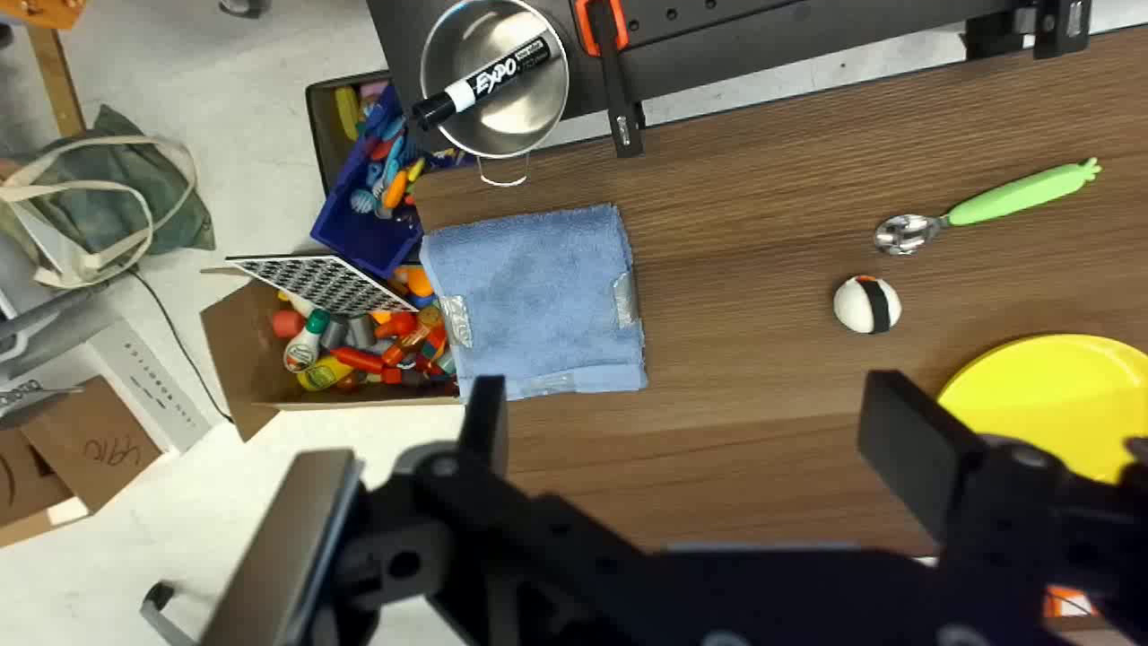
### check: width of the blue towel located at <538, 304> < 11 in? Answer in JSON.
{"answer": true}

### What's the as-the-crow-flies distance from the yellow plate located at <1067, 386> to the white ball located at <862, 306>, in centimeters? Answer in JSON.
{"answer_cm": 18.7}

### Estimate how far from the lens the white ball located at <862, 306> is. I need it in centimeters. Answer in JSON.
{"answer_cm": 52.3}

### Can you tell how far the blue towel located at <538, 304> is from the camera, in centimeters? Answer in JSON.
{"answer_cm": 57.1}

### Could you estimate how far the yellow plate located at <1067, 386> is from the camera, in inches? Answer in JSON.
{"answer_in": 21.2}

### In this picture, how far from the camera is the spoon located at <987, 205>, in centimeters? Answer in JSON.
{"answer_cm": 48.9}

